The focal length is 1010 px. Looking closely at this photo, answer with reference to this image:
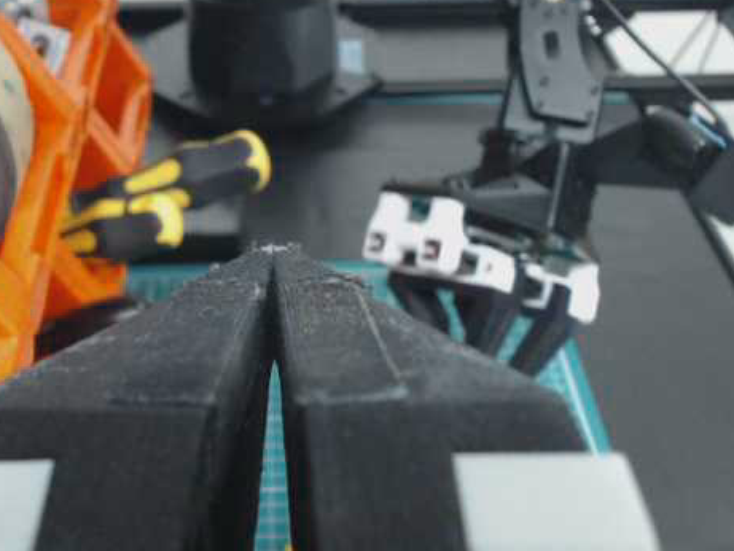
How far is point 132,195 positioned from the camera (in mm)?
437

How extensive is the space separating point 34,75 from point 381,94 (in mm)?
538

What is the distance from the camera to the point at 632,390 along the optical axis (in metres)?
0.61

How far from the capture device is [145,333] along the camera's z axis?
104mm

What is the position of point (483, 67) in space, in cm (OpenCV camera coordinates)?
(10.3, -18.4, 89.7)

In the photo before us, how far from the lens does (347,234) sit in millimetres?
704

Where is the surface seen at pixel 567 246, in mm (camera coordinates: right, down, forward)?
(90, -13, 462)

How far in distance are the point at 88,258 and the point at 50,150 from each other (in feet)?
0.35

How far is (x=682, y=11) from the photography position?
39.50 inches

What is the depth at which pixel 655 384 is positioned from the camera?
61.3 cm

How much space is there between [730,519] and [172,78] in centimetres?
53.2

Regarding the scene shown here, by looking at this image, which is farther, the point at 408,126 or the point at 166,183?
the point at 408,126

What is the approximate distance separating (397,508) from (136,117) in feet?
1.66

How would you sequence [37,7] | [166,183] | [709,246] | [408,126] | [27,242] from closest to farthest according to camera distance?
[27,242] → [37,7] → [166,183] → [709,246] → [408,126]

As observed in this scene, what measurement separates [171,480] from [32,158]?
0.899ft

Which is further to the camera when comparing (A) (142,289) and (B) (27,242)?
(A) (142,289)

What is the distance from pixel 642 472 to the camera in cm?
56.2

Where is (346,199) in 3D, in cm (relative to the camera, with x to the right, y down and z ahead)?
(-1.5, -5.5, 73.6)

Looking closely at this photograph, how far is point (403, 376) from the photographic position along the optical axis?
0.09 m

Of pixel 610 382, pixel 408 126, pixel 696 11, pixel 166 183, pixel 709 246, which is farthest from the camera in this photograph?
pixel 696 11

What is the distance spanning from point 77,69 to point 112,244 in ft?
0.26

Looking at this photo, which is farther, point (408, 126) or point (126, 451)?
point (408, 126)

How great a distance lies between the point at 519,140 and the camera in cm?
49.6
